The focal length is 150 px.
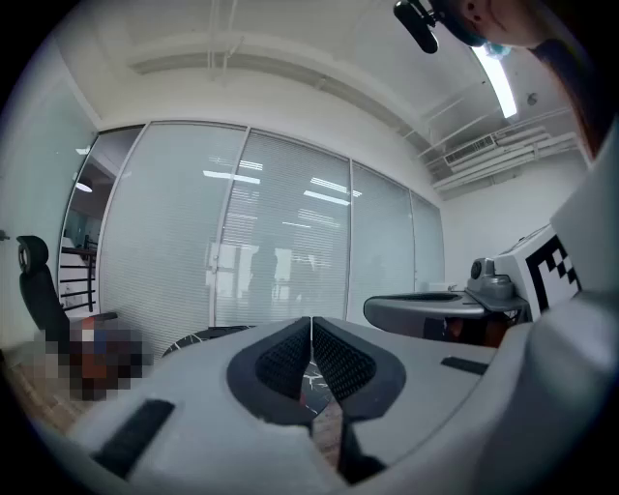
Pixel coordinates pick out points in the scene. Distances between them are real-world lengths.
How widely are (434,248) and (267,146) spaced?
8.511 ft

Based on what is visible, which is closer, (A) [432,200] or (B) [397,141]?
(B) [397,141]

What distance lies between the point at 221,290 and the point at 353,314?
1091 millimetres

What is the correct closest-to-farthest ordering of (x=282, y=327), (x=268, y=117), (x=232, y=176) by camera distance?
(x=282, y=327) → (x=232, y=176) → (x=268, y=117)

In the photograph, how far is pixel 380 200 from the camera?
149.9 cm

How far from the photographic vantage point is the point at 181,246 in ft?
2.616

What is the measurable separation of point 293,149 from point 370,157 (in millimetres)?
982

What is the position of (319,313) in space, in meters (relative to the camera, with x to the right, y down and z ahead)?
(0.070, 0.549, 1.112)

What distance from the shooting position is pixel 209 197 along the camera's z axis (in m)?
0.899

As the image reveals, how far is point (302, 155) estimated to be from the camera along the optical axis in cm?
121.2

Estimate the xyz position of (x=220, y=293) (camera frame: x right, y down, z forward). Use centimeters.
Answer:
(-61.7, 32.4, 87.2)

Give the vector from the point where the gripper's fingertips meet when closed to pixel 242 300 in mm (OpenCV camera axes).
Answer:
(-483, 324, 812)

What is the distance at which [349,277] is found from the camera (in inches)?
48.49

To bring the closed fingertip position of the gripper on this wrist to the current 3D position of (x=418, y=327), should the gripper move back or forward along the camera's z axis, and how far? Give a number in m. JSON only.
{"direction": "back", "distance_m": 0.024}

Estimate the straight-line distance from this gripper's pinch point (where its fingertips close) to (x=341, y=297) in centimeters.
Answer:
118.8

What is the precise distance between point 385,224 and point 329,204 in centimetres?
69.9

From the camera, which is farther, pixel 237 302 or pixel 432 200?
pixel 432 200

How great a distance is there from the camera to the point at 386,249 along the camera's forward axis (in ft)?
4.717

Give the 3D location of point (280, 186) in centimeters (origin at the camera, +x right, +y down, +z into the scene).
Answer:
(-24.0, -48.1, 111.0)

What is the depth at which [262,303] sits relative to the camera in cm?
96.9

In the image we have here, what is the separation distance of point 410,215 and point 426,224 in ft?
1.414

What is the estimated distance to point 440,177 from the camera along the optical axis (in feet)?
7.273

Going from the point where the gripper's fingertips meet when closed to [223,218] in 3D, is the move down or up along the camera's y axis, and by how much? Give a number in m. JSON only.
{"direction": "up", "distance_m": 0.249}

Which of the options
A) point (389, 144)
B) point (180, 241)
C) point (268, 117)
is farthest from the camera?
point (389, 144)

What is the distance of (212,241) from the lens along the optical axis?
2.908 feet

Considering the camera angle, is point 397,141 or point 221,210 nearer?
point 221,210

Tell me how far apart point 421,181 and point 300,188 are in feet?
7.100
